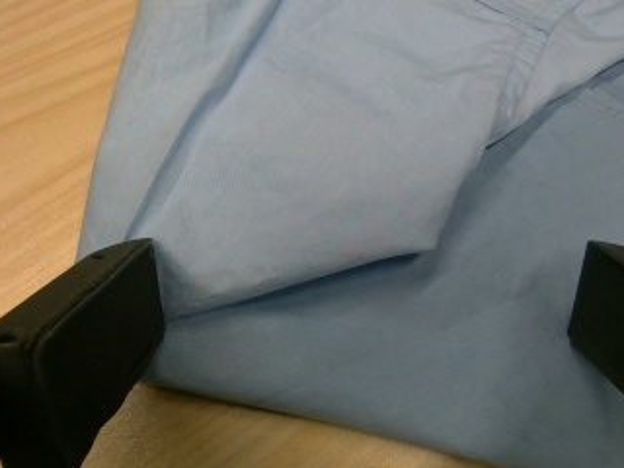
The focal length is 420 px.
How far back from the lens is point (x=324, y=127) in cm?
=> 10.8 centimeters.
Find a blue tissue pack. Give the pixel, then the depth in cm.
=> No blue tissue pack in view, so I can't say.
Tell me the distance between the camera and the shirt @ (x=324, y=147). [cm]
=> 10.4 centimeters.
